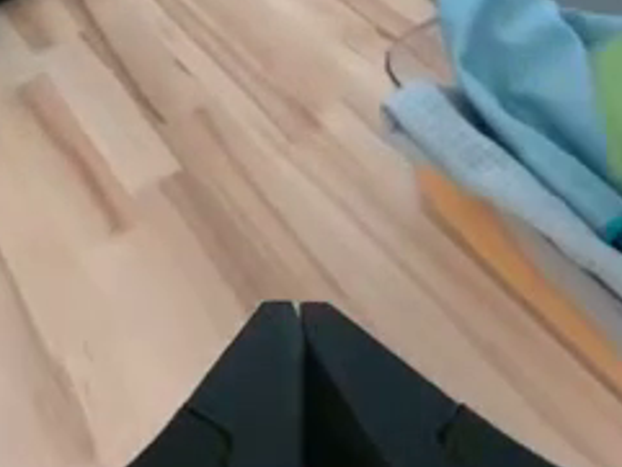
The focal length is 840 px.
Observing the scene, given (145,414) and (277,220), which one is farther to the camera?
(277,220)

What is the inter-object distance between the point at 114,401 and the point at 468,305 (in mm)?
204

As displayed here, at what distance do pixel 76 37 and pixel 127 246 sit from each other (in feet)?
0.825

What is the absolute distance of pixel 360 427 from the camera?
2.98 inches

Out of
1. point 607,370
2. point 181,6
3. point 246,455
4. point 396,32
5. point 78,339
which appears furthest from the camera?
point 181,6

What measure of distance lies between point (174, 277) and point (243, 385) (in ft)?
1.456

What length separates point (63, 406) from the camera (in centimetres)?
46.7

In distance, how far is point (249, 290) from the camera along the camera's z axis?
50.1cm

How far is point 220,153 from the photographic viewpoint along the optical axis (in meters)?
0.580

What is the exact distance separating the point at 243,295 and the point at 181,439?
0.433 meters

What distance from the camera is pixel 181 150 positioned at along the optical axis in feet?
1.926

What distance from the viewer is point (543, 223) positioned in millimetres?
383

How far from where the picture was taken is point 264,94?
2.012 feet

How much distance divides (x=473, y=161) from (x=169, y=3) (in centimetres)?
40.2

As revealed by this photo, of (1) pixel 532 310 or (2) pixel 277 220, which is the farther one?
(2) pixel 277 220

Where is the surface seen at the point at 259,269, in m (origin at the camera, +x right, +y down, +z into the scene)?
(-0.033, 0.022, 0.510)

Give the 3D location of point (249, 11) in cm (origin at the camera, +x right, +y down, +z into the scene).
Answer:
(-5.2, -18.4, 68.3)

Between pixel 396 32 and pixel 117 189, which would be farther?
pixel 396 32

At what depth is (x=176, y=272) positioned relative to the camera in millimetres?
517

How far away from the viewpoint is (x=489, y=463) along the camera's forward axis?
68 millimetres

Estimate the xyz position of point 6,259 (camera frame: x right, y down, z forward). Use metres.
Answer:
(-0.205, 0.018, 0.545)

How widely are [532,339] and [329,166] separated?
0.177 m

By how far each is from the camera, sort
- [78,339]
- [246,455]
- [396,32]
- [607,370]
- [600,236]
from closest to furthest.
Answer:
[246,455] < [600,236] < [607,370] < [78,339] < [396,32]
